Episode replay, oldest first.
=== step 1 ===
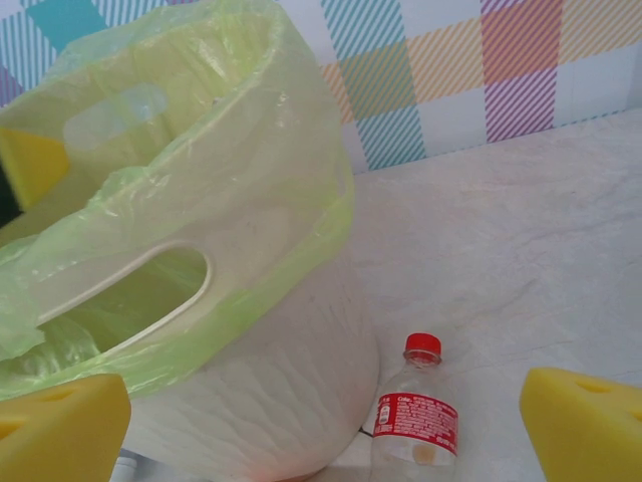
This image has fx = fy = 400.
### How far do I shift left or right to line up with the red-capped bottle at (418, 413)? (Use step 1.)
Right 71 mm.

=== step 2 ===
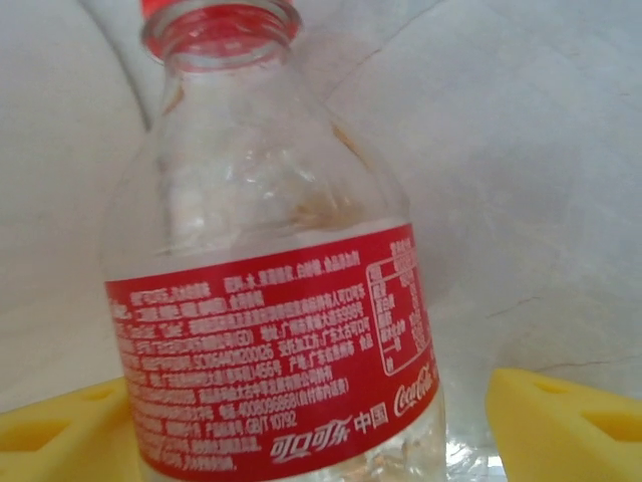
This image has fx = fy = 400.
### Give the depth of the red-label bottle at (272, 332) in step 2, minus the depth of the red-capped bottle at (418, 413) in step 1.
-221 mm.

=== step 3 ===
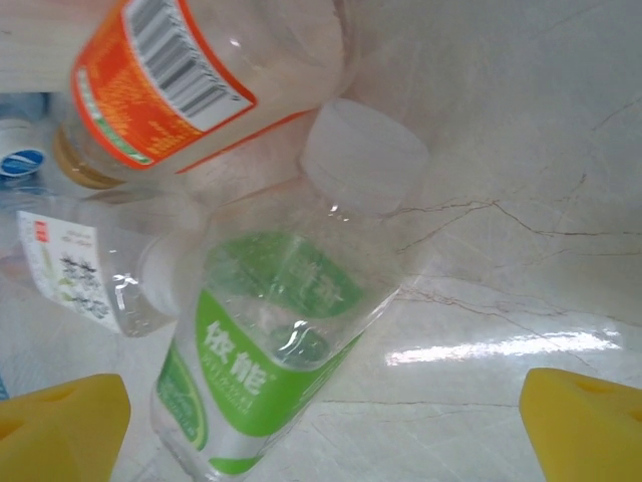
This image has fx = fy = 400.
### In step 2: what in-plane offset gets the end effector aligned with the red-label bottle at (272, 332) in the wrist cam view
Left 8 mm, up 33 mm.

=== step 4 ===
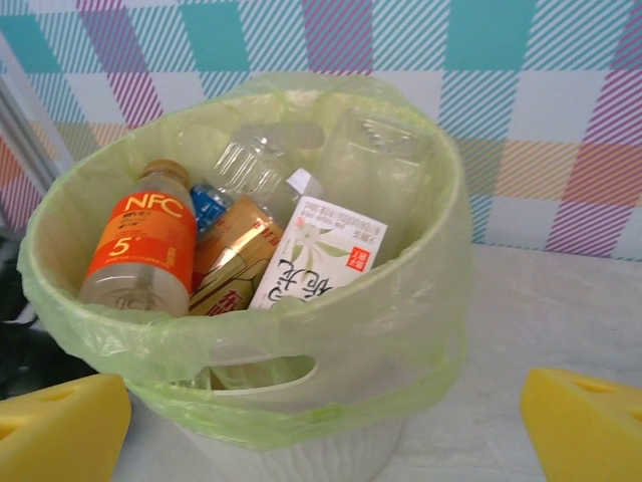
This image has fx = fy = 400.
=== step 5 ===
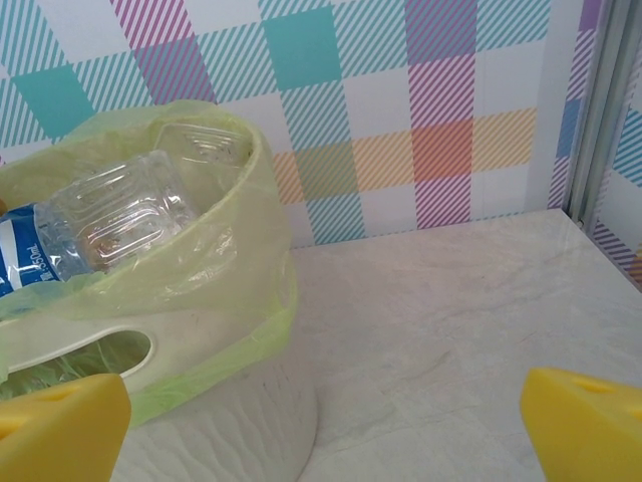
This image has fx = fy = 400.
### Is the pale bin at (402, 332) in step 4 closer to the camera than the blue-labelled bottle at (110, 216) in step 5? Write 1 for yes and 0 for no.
1

